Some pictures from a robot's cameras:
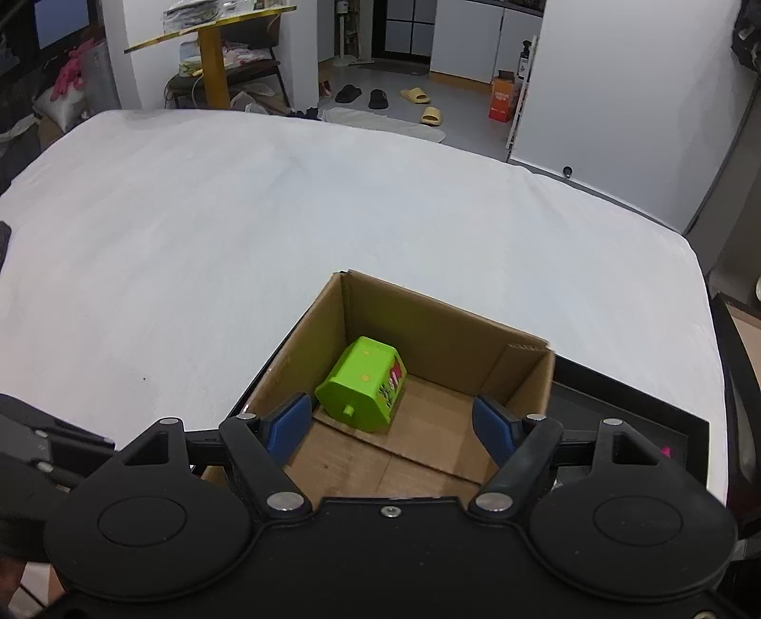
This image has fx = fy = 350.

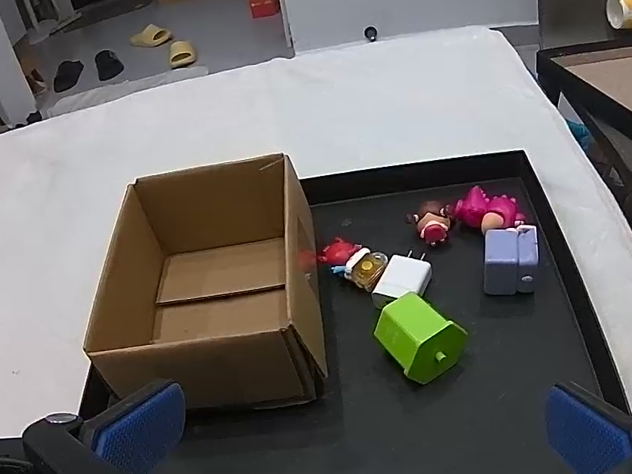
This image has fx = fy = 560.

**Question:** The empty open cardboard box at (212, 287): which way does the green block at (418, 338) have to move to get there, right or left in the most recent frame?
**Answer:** Left

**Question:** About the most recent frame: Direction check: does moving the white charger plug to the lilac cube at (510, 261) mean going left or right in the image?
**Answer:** Right

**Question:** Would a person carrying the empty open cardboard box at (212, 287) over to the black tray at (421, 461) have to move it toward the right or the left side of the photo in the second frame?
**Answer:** Right

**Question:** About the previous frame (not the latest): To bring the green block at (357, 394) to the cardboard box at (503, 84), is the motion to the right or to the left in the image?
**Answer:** Right

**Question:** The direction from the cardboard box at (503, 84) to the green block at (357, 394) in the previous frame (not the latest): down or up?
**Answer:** Down

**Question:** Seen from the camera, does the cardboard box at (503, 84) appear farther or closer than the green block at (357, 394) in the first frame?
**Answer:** Farther

